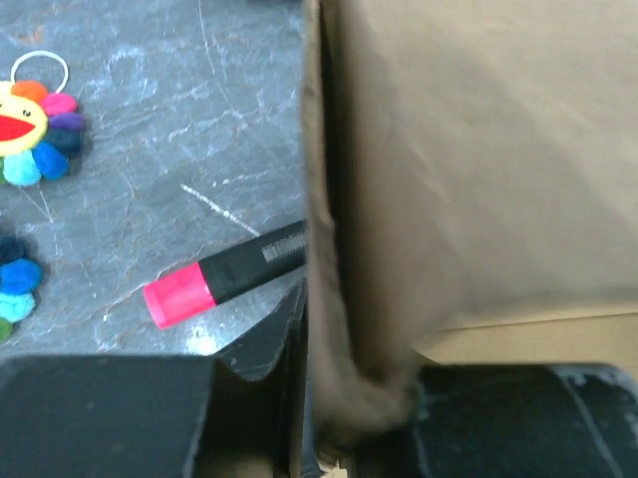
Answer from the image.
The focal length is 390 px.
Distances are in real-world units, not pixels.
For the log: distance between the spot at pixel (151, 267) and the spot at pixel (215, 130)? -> 9.2 centimeters
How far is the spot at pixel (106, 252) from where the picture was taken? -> 22.4 centimeters
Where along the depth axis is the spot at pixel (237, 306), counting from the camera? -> 22.7 centimeters
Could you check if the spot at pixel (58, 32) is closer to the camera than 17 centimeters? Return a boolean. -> false
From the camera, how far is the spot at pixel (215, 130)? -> 24.4 centimeters
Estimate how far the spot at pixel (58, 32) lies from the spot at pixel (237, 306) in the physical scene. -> 20.8 centimeters
